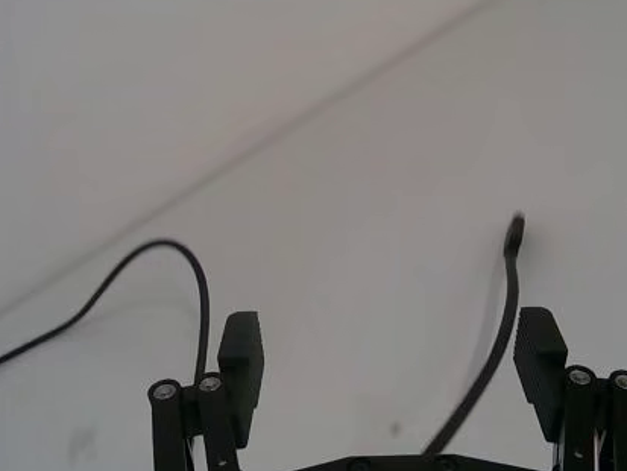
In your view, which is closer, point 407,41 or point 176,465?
point 176,465

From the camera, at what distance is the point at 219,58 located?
1.579 ft

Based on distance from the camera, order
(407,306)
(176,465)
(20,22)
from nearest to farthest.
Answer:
(176,465)
(407,306)
(20,22)

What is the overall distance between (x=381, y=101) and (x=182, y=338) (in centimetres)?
26.2

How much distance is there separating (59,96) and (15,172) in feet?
0.203

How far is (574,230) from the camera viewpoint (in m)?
0.286

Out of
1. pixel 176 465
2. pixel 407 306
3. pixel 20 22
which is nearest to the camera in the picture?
pixel 176 465

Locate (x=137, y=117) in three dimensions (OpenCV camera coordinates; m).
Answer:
(-0.131, -0.088, 0.468)

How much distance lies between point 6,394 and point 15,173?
0.155 m

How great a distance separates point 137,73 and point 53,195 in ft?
0.355

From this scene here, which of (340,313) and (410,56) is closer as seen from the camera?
(340,313)

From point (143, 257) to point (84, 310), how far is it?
0.059m

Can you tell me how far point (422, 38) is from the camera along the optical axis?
1.840 feet

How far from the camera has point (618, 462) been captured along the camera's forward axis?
0.119m

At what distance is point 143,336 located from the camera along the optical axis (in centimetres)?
37.3

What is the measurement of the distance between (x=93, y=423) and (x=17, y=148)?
0.699ft

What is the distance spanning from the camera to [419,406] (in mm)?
249

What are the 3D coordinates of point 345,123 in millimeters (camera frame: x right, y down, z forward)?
(27, -91, 497)

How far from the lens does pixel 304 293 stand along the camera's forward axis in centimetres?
34.1

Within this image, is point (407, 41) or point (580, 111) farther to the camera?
point (407, 41)

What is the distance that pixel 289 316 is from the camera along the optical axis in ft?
1.084

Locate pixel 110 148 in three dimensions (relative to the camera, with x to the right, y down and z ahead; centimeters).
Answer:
(-15.1, -6.5, 46.6)

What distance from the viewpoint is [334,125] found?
1.647 feet
